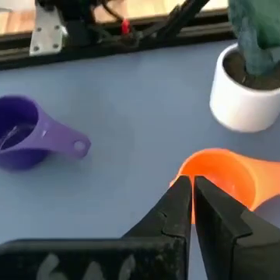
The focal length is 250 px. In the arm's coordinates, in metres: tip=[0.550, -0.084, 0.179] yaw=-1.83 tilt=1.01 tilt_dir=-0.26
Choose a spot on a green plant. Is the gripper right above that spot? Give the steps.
Green plant: pixel (265, 37)
Going straight down, the gripper lands at: (179, 271)
Gap right in the image ≈ 0.085 m
Gap up in the image ≈ 0.180 m
Image right, in the arm's axes = (cos(yaw), sin(yaw)) = (cos(-1.83), sin(-1.83)) = (-0.256, -0.967)
Image up, in the arm's axes = (-sin(yaw), cos(yaw)) = (0.967, -0.256)
Move = gap right × image right + gap up × image up = 0.085 × (-0.256, -0.967) + 0.180 × (0.967, -0.256) = (0.152, -0.128) m
Goal = tip + move = (0.550, -0.084) + (0.152, -0.128) = (0.702, -0.212) m
Distance to move = √(0.152² + (-0.128)²) = 0.199 m
Lined up (within 0.02 m)? 0.199 ≥ 0.02, so no
